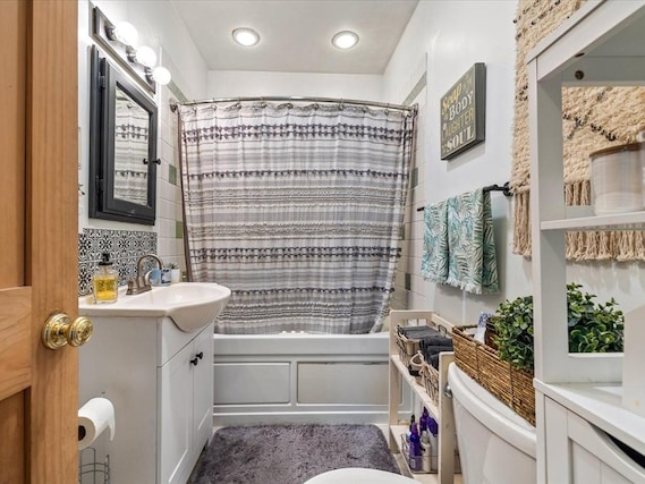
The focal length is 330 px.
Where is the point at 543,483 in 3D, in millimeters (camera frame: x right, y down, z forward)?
(407, 446, 625)

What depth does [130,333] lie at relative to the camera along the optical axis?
1.16 m

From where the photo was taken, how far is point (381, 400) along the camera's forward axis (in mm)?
2168

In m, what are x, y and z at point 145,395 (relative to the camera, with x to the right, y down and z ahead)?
(-0.65, 0.56, 1.16)

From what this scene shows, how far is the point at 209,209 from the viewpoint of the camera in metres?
2.20

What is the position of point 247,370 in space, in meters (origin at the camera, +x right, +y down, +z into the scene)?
(-0.49, 0.83, 2.10)

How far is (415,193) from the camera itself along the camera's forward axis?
2341 mm

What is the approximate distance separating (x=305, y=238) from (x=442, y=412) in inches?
53.9

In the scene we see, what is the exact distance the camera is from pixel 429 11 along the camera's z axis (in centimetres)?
202

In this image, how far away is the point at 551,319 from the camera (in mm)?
622

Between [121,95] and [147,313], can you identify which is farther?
[121,95]

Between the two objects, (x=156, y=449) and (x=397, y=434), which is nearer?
(x=156, y=449)

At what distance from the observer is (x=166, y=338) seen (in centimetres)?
120

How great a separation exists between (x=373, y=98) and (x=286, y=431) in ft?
9.03

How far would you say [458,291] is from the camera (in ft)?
5.38

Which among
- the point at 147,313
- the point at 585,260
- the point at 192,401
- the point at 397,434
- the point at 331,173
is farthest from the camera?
the point at 331,173

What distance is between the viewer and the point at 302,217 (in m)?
2.26

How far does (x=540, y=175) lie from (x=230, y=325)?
202cm

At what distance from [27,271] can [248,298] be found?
179 cm

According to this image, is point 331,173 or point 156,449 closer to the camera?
point 156,449

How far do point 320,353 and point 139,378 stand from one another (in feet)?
3.88

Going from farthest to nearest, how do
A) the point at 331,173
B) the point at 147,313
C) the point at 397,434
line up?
the point at 331,173, the point at 397,434, the point at 147,313

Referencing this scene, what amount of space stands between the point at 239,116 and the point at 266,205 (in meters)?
0.64
